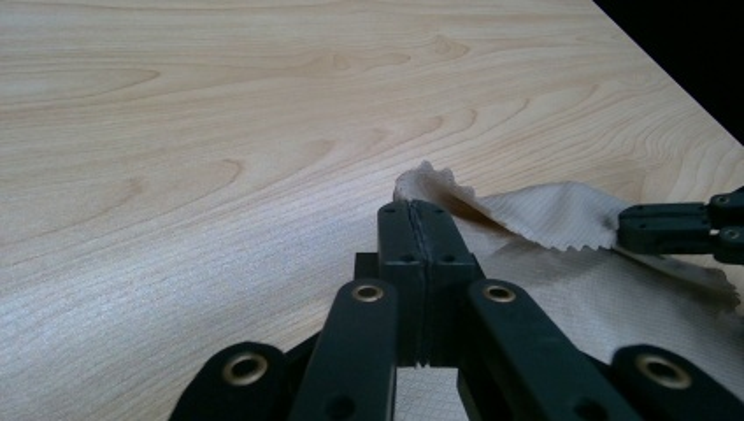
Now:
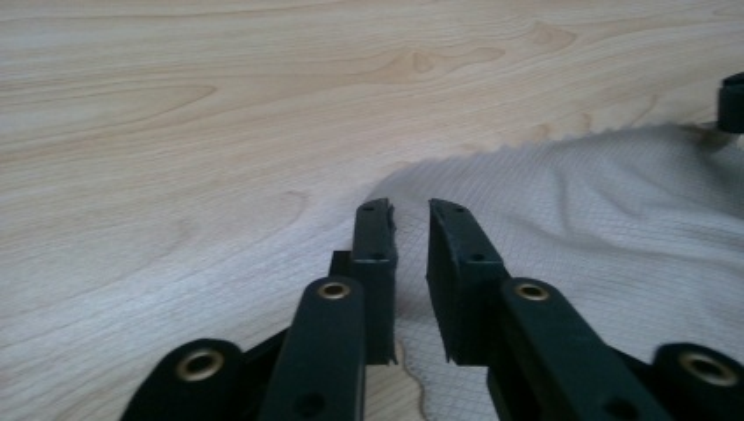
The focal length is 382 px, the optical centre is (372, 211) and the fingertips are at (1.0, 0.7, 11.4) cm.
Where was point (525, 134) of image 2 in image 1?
[423, 123]
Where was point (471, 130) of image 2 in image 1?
[379, 118]
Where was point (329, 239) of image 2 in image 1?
[261, 196]
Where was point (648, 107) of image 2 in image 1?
[521, 107]
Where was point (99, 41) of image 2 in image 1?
[44, 24]
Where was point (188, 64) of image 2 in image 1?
[132, 51]
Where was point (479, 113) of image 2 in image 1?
[387, 105]
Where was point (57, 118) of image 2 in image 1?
[7, 90]
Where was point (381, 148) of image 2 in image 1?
[304, 128]
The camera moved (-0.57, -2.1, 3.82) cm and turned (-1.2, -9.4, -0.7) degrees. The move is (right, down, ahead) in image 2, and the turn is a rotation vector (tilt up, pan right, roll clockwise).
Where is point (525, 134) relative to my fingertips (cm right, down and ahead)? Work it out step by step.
Same point in image 1: (423, 123)
Lens distortion: small
With the camera's turn undone = (423, 123) rotated by (1.2, 9.4, 0.7) degrees = (490, 112)
Shift in x = 490 - 525 = -35 px
Pixels from centre = 490 - 372 = 118 px
Depth = (focal length × move right - pixels from centre × move ahead) / shift = (382 × (-0.57) - 118 × 3.82) / (-35) = (-217.74 - 450.76) / (-35) = -668.5 / (-35) = 19.1 cm
Right of the camera = (x - centre x) × depth / focal length = (525 - 372) × 19.1 / 382 = 7.7 cm
Down from the camera = (y - centre y) × depth / focal length = (134 - 211) × 19.1 / 382 = -3.9 cm
Offset = (right, down, depth) - fingertips = (7.7, -3.9, 19.1) - (1.0, 0.7, 11.4) = (6.7, -4.6, 7.7) cm
Would closing now pinch that exact spot? no
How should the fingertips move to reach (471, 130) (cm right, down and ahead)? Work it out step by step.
Same point in image 1: (379, 118)
Lens distortion: small
With the camera's turn undone = (379, 118) rotated by (1.2, 9.4, 0.7) degrees = (444, 108)
Shift in x = 444 - 471 = -27 px
Pixels from centre = 444 - 372 = 72 px
Depth = (focal length × move right - pixels from centre × move ahead) / shift = (382 × (-0.57) - 72 × 3.82) / (-27) = (-217.74 - 275.04) / (-27) = -492.78 / (-27) = 18.3 cm
Right of the camera = (x - centre x) × depth / focal length = (471 - 372) × 18.3 / 382 = 4.7 cm
Down from the camera = (y - centre y) × depth / focal length = (130 - 211) × 18.3 / 382 = -3.9 cm
Offset = (right, down, depth) - fingertips = (4.7, -3.9, 18.3) - (1.0, 0.7, 11.4) = (3.7, -4.6, 6.9) cm
Would closing now pinch that exact spot? no
